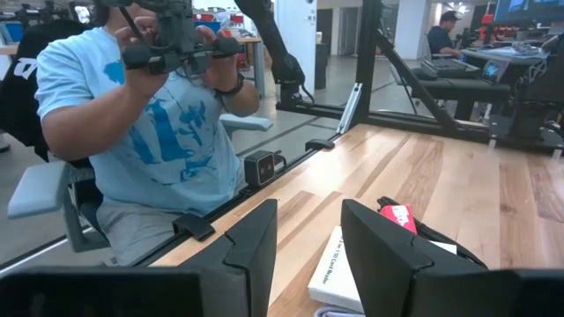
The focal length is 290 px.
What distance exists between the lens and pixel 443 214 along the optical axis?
40.0cm

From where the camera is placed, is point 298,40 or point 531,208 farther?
point 298,40

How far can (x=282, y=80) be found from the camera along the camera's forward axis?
88.2 centimetres

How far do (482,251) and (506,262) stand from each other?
0.077ft

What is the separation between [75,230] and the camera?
2.061 feet

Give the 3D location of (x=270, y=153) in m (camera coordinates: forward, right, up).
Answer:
(0.474, -0.020, 0.011)

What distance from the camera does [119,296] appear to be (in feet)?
0.118

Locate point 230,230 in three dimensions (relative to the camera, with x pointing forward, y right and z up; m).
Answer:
(0.078, -0.014, -0.019)

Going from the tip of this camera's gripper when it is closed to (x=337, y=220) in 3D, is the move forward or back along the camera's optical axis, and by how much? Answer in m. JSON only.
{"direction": "forward", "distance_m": 0.282}

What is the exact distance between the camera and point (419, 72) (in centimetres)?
108.3

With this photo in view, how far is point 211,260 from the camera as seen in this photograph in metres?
0.061

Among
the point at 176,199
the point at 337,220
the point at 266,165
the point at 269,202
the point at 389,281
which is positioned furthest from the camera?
the point at 176,199

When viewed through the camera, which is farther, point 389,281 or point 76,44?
point 76,44

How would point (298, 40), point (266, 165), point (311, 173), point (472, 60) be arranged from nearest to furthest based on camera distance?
point (266, 165)
point (311, 173)
point (472, 60)
point (298, 40)

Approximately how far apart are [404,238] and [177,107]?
0.516 metres

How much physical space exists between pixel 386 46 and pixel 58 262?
1.559m

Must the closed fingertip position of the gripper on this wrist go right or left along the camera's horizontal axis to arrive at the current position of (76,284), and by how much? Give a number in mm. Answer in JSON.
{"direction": "left", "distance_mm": 36}

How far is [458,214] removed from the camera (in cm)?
40.0

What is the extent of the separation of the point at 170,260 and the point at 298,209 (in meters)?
0.181

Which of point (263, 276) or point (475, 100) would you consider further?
point (475, 100)

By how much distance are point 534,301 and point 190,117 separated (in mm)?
552

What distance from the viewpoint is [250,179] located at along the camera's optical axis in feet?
1.499

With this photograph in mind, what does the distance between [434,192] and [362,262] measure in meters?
0.431

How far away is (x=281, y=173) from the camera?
0.517 metres

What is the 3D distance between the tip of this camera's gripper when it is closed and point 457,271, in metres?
0.058

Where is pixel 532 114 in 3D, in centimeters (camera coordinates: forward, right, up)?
(58.5, 51.5, 9.4)

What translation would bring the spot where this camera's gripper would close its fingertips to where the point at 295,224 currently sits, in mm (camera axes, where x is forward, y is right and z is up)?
(275, 6, -67)
